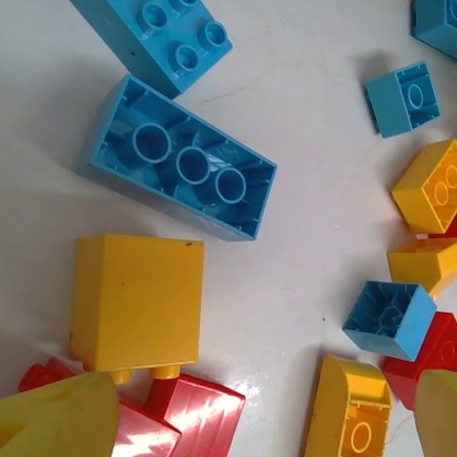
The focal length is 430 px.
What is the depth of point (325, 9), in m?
0.220
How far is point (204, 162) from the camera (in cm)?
14.9
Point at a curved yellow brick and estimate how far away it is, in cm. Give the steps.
Pixel: (346, 431)
Edge pixels: (308, 424), (386, 437)
Span in the image = √((386 − 308)² + (437 − 424)²) = 79 px
True span ≈ 3.7 cm
Depth = focal length × true span ÷ span in the image = 430 × 3.7 ÷ 79 = 20.1 cm
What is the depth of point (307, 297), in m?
0.204
